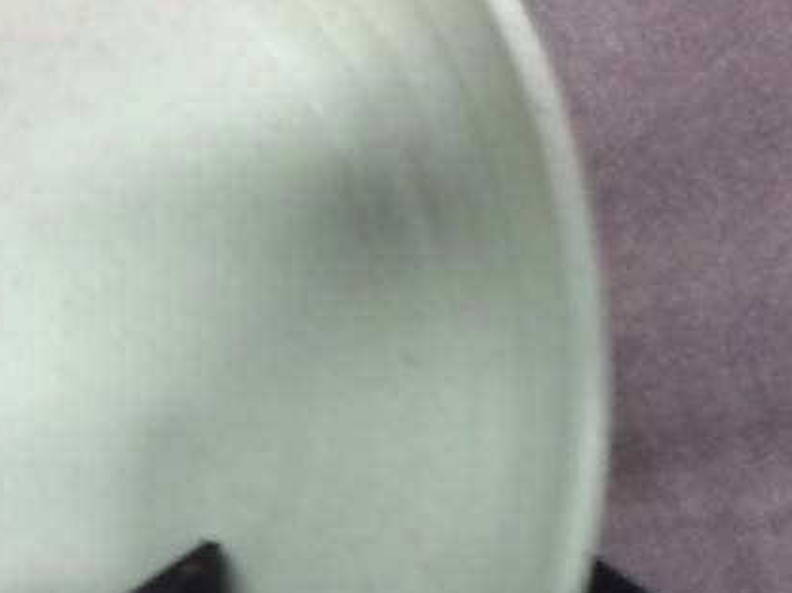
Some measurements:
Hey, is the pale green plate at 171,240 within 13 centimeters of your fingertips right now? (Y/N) Y.
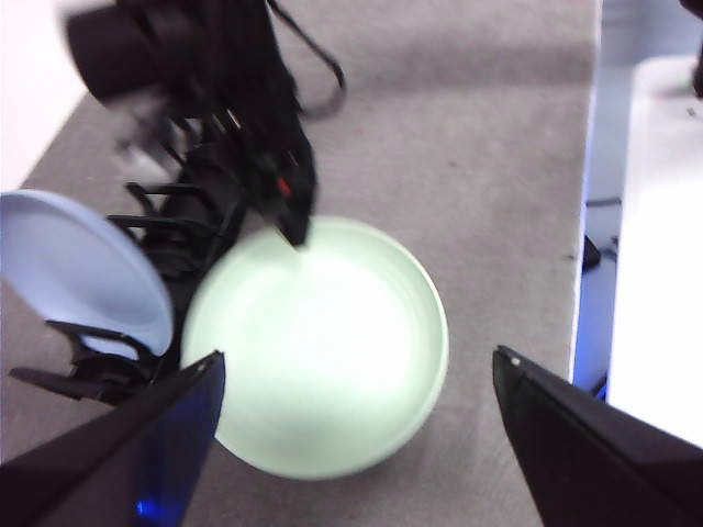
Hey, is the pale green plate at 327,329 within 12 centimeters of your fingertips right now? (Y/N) N.
